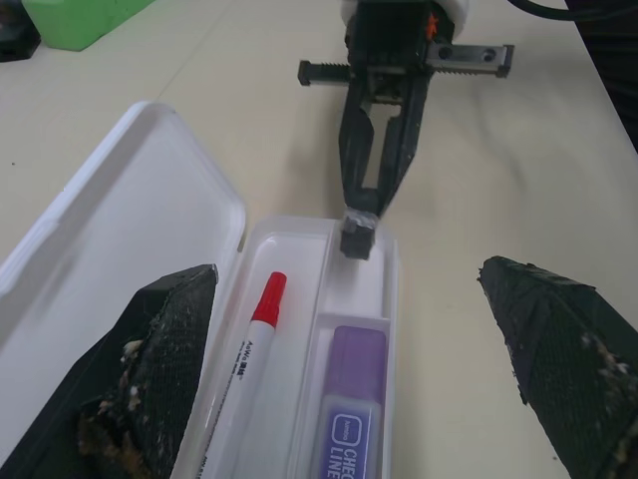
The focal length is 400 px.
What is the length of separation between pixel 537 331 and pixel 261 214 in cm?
20.2

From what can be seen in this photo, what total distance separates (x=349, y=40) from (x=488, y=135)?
0.15 m

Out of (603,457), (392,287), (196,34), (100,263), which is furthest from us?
(196,34)

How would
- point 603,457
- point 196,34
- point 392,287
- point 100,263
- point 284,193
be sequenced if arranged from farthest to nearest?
point 196,34, point 284,193, point 392,287, point 100,263, point 603,457

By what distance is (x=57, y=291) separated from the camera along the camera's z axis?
0.13 meters

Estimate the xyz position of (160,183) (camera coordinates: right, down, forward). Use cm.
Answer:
(-7.4, -2.8, 18.3)

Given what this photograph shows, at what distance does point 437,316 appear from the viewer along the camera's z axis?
0.21 metres

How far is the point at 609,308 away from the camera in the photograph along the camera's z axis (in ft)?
0.23

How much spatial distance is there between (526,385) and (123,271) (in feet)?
0.48

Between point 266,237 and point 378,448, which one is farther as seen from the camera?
point 266,237

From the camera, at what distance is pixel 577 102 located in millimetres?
320

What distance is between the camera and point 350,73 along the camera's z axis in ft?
0.66

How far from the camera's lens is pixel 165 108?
186mm

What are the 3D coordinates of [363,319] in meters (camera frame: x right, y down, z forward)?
(0.023, 0.040, 0.202)

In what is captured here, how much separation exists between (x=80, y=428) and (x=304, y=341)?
152 mm

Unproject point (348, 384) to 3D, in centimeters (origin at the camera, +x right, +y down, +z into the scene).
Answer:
(1.3, 6.3, 17.4)

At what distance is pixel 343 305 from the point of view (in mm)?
214

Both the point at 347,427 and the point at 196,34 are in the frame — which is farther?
the point at 196,34

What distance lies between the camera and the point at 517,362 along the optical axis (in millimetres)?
87

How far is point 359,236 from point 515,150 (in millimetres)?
167

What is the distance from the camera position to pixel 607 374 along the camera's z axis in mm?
60

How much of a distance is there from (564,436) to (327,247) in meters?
0.17

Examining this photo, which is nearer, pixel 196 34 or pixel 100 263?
pixel 100 263
